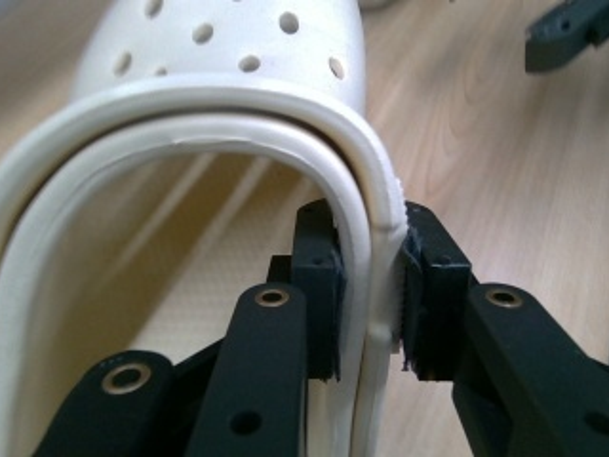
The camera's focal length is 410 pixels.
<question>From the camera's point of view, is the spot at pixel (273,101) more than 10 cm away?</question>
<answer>no</answer>
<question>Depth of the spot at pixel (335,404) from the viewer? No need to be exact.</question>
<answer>I'd say 9 cm.</answer>
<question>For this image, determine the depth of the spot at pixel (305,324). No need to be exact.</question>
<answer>Approximately 7 cm.</answer>
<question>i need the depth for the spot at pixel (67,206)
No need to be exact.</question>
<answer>Depth: 8 cm.</answer>
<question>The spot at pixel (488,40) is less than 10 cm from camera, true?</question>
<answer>no</answer>
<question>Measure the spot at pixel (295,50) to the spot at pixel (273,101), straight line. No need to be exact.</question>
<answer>Estimated: 3 cm.</answer>
